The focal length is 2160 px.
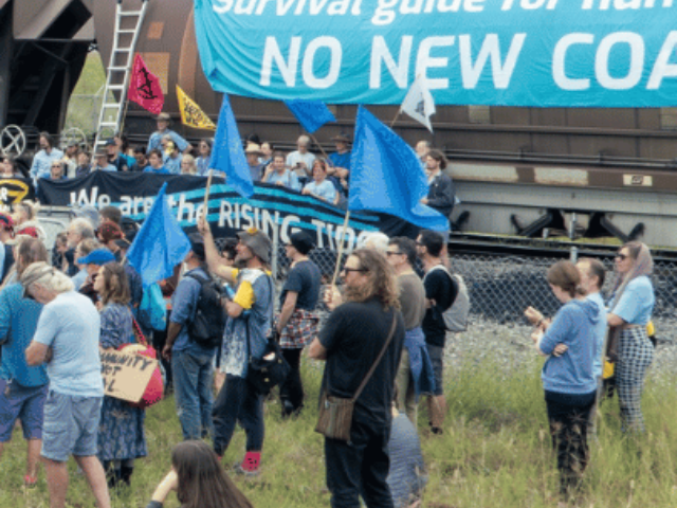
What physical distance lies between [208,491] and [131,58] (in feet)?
101

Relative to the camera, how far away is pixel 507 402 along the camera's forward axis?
16312 mm

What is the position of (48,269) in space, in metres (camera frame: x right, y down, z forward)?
(-1.63, 0.09, 12.10)

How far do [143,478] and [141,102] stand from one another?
23417 millimetres

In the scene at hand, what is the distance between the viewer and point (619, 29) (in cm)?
2564

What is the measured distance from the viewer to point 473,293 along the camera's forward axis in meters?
25.1

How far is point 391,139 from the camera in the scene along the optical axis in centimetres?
1598

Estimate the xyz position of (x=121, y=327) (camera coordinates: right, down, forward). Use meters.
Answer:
(-1.33, 0.45, 13.17)

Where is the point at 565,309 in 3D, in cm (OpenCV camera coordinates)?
(131, 32, 1244)

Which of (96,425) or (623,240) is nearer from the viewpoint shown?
(96,425)

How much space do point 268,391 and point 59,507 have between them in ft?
7.77

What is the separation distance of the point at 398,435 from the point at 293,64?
1874 centimetres

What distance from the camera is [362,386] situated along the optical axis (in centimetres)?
1111

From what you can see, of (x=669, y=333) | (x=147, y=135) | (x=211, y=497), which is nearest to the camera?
(x=211, y=497)

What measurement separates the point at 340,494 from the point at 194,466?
2635 mm

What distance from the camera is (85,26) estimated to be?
1726 inches

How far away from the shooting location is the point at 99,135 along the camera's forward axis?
38.9 metres

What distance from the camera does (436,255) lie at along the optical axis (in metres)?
15.2

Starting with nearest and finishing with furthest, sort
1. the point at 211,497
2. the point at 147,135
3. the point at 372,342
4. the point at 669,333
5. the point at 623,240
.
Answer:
the point at 211,497 < the point at 372,342 < the point at 669,333 < the point at 623,240 < the point at 147,135

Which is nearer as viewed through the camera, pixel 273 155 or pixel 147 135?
pixel 273 155

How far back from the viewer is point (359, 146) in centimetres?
1603

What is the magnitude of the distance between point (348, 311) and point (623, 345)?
12.8 ft

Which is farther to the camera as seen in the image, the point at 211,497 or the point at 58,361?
the point at 58,361
